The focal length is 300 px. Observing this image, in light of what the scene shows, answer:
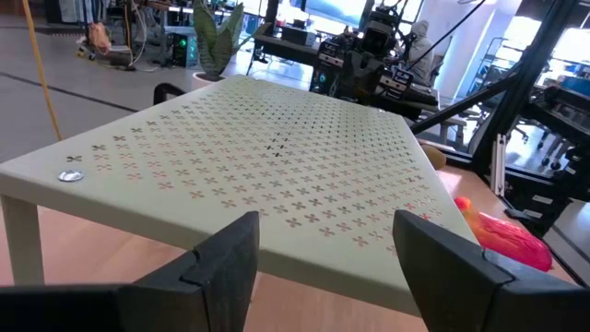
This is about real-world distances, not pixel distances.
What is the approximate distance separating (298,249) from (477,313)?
0.070m

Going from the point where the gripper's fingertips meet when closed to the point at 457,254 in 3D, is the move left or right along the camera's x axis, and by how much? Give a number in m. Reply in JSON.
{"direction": "right", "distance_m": 0.028}

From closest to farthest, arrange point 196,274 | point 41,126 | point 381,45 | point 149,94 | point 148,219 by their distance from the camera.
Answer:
point 196,274
point 148,219
point 381,45
point 41,126
point 149,94

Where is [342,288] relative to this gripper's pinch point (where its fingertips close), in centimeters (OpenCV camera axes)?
(0.8, 2.9, 1.0)

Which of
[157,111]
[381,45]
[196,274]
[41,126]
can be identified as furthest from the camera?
[41,126]

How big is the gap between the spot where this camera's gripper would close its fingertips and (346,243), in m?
0.030

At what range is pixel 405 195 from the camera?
188mm

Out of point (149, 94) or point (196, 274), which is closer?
point (196, 274)

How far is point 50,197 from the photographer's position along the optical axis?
0.125 metres

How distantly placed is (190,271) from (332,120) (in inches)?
10.07

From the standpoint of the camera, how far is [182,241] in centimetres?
12.2

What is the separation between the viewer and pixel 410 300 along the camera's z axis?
118 millimetres

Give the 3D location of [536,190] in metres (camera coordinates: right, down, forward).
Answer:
(0.598, 0.054, 0.736)

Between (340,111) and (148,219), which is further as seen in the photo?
(340,111)

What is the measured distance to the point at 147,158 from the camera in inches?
6.30

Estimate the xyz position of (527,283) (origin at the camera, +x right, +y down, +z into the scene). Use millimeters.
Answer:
(45, 22, 57)

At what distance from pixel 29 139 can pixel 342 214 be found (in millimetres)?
2615

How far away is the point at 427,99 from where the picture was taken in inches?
42.05

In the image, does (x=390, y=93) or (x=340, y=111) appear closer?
(x=340, y=111)

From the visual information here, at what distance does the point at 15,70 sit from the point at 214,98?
13.268 ft

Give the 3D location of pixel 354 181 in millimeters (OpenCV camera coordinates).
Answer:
(36, 8, 190)

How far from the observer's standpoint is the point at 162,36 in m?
4.594

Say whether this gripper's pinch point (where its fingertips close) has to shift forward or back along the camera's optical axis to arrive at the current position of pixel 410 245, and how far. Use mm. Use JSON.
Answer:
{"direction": "back", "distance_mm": 18}

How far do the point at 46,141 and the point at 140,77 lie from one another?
6.777 ft

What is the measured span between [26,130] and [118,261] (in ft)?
8.400

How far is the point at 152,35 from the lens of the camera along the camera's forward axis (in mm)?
4569

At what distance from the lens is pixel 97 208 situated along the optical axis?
123 mm
